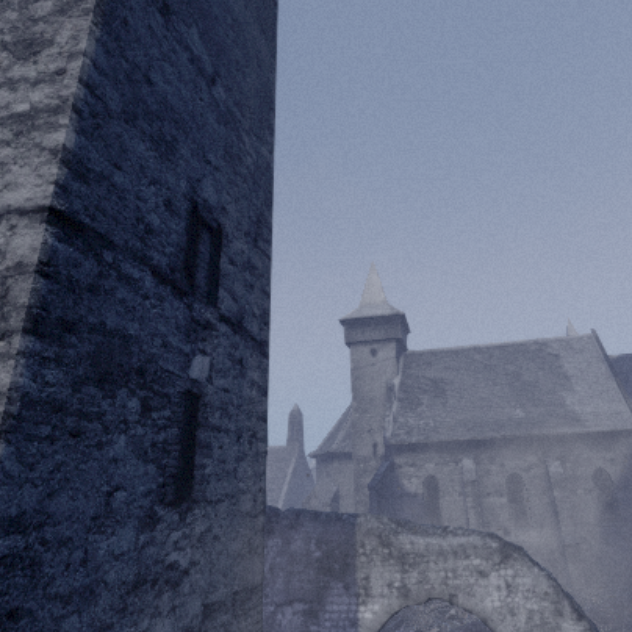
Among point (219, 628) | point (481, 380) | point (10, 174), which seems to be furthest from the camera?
point (481, 380)

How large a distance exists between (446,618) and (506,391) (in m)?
13.2

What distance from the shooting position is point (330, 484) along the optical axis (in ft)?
118

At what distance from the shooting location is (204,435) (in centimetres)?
445

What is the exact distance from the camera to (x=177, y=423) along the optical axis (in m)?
4.08

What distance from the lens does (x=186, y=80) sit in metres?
4.63

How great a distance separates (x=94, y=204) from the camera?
334 centimetres

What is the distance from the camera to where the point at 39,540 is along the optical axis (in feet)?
9.22

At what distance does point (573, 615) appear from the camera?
855 centimetres

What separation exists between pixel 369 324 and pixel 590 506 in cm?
1613

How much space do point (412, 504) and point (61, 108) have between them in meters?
27.4

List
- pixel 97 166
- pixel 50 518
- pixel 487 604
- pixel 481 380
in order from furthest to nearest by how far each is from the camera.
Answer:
pixel 481 380, pixel 487 604, pixel 97 166, pixel 50 518

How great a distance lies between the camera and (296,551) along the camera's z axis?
10.7m

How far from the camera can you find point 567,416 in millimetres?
26414

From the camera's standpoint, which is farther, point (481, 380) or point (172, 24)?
point (481, 380)

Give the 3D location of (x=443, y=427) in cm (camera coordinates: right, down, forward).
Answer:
(726, 619, 2808)

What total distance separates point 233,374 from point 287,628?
297 inches

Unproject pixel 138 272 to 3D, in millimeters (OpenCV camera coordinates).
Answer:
(-1255, -325, 3736)

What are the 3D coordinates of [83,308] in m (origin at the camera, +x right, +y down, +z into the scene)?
(-1.39, -0.06, 3.20)

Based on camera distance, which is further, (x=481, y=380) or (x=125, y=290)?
(x=481, y=380)

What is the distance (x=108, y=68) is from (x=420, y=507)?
2726cm

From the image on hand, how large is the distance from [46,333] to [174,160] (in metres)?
2.02

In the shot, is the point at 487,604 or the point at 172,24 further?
the point at 487,604
